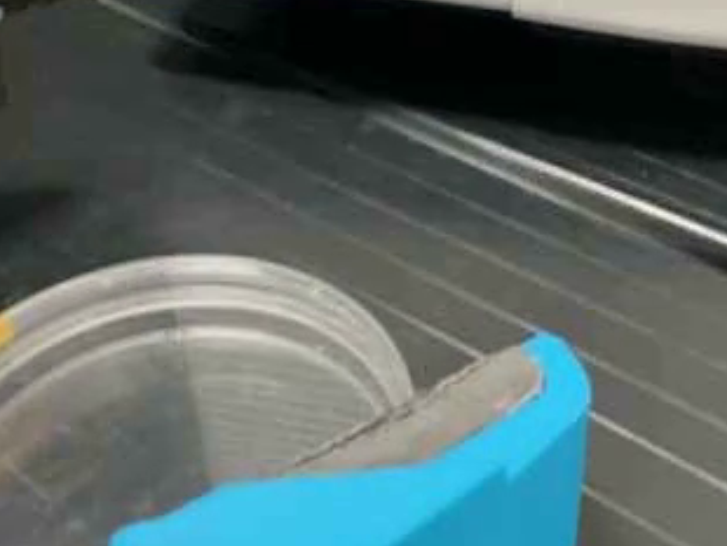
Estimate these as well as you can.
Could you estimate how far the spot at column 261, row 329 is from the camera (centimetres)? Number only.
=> 23.4
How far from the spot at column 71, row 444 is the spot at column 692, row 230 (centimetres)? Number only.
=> 16.0
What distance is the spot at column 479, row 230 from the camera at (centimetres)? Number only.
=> 26.6
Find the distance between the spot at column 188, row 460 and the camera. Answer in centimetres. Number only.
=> 20.8
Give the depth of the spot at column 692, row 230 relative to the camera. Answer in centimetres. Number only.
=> 26.3
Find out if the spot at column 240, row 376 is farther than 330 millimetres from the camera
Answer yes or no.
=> No
